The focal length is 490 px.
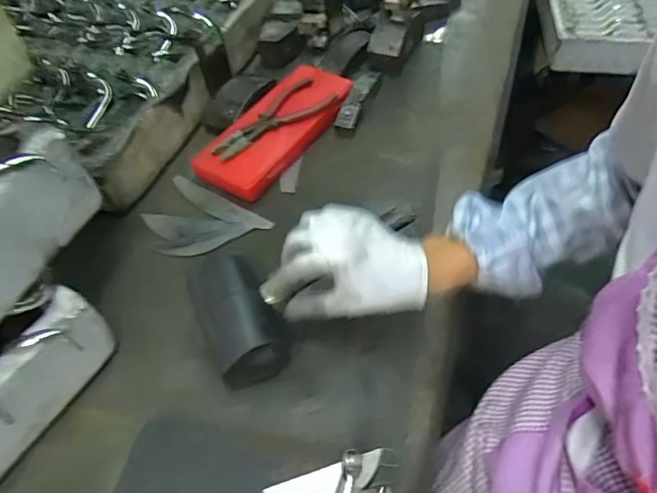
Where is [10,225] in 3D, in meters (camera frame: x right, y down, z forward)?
(-0.231, -0.015, 0.366)

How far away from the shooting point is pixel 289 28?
790 mm

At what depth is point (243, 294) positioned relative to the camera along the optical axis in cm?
45.7

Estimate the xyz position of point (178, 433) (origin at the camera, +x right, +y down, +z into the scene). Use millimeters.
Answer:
(-137, 172, 455)

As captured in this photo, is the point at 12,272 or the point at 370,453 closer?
the point at 12,272

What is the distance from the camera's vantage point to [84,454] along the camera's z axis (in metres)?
0.446

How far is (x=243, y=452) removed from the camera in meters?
0.434

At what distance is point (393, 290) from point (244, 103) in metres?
0.426

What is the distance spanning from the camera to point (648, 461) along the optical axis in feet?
0.829

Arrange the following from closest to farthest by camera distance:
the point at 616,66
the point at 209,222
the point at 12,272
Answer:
the point at 12,272, the point at 209,222, the point at 616,66

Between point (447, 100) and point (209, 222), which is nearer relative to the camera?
point (209, 222)

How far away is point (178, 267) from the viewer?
570mm

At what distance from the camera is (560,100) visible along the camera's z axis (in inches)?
61.49

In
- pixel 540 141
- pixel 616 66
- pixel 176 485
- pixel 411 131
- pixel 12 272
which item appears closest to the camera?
pixel 12 272

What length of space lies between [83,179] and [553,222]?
1.330 ft

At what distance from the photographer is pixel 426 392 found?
1.524 ft

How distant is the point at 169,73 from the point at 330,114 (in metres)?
0.226

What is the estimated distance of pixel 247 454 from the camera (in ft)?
1.419

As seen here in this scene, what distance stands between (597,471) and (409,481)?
0.491 ft

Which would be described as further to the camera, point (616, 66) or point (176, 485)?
point (616, 66)

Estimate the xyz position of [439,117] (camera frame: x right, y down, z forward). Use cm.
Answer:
(16.1, -18.6, 70.1)

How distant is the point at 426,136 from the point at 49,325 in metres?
0.507

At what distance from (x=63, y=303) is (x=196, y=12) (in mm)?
498
